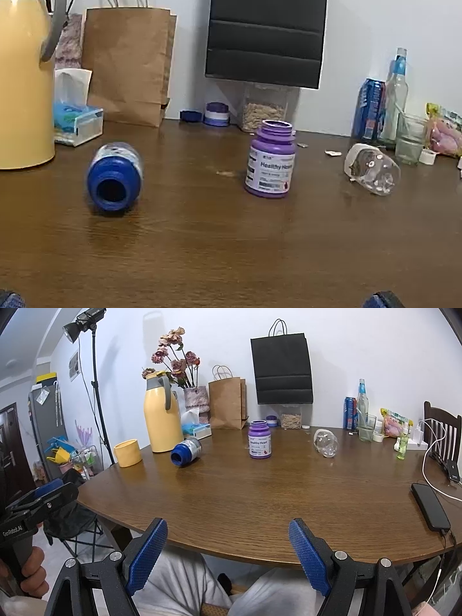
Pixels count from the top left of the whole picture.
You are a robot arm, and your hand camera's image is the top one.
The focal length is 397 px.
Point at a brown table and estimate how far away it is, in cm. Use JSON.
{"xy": [196, 283], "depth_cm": 33.3}
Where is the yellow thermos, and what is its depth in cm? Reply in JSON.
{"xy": [13, 90], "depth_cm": 48.9}
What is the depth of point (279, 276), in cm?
35.6
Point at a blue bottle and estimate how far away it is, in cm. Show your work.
Position in the image: (116, 177)
Opposite edges: (85, 178), (142, 178)
Apparent size = 142 - 85 = 57 px
Actual size: about 6.2 cm
Distance = focal length * actual size / apparent size = 397 * 6.2 / 57 = 43.2 cm
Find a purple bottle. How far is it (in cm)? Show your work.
Position in the image: (271, 158)
Opposite edges: (266, 197), (276, 120)
Apparent size = sqrt((276 - 266)^2 + (197 - 120)^2) = 78 px
Actual size: about 10.4 cm
Distance = focal length * actual size / apparent size = 397 * 10.4 / 78 = 52.9 cm
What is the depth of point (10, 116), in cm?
49.9
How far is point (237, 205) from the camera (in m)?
0.502
